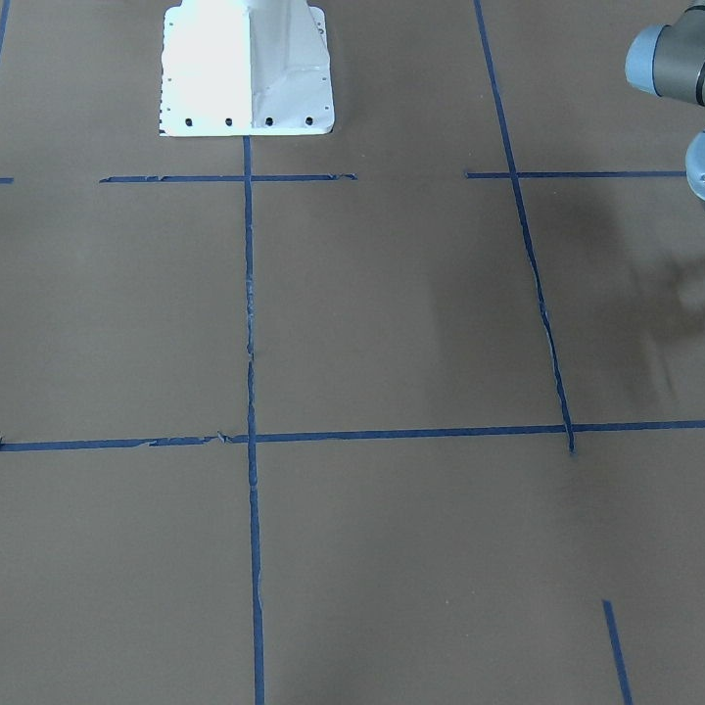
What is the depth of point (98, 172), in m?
0.99
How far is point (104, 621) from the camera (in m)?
0.75
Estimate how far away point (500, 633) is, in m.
0.76
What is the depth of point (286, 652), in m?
0.73
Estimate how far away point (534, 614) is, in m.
0.77
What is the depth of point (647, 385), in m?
0.89
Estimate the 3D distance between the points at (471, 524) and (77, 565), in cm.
45.7
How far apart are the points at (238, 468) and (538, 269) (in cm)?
50.5
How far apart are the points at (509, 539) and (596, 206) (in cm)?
52.1
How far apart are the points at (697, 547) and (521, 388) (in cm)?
27.3
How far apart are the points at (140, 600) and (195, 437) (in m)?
0.20
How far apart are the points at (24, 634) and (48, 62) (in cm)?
84.2
